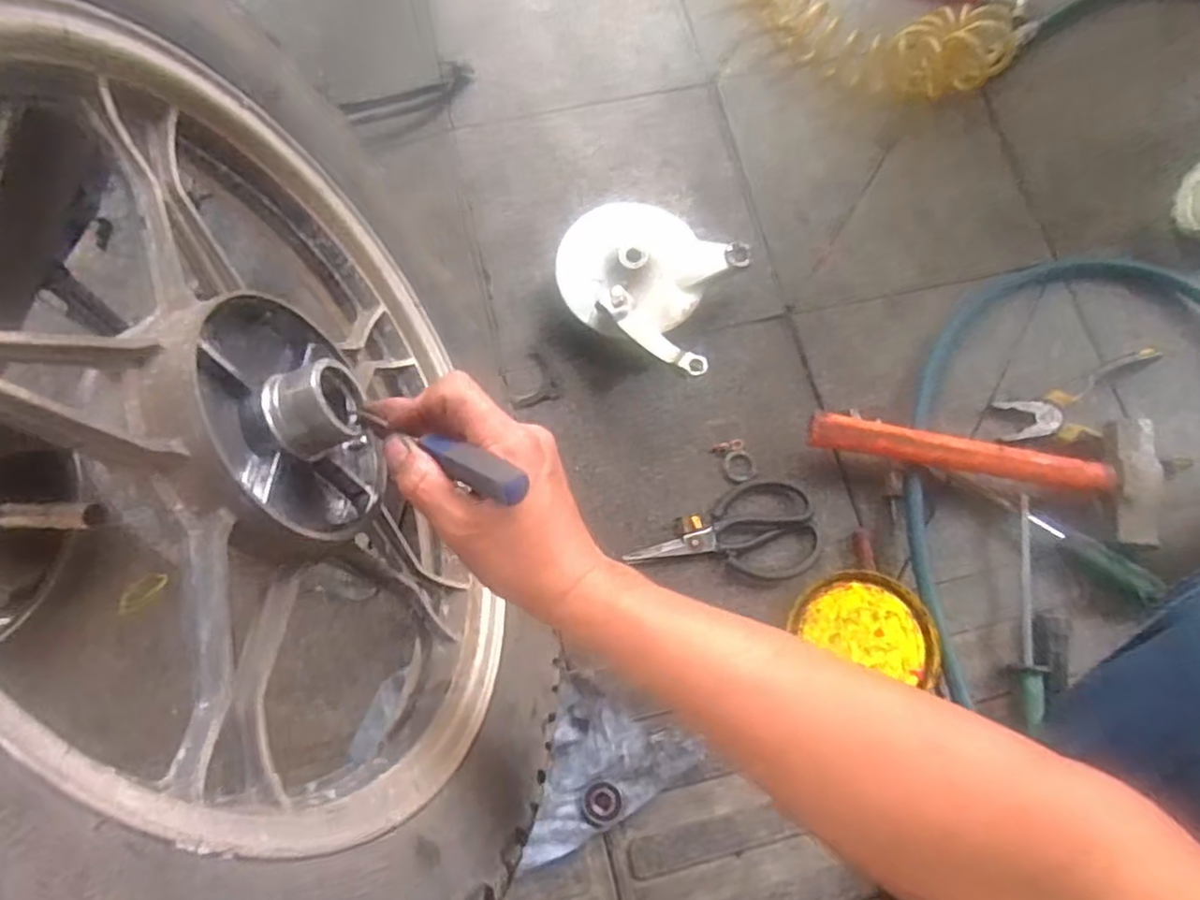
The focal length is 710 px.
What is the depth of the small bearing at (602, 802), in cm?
58.6
